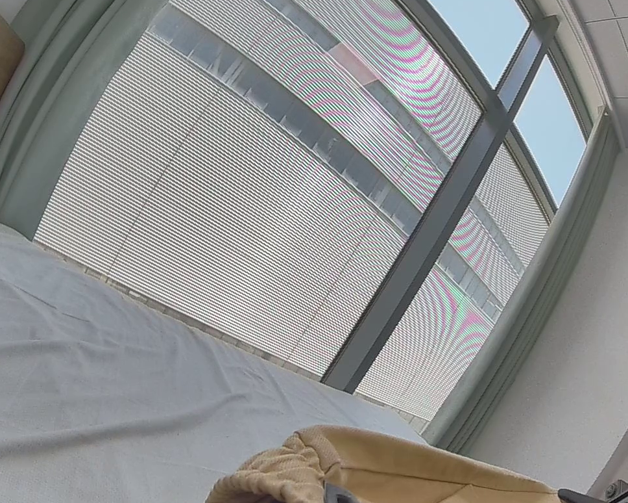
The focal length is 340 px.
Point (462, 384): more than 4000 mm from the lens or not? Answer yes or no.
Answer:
no
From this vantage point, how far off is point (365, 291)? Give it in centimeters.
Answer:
roughly 154 cm
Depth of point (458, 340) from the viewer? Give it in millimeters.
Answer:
roughly 1757 mm
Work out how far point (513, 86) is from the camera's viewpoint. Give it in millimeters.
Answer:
roughly 1652 mm
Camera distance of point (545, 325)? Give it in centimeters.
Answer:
roughly 189 cm
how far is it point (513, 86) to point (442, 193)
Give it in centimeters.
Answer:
roughly 80 cm
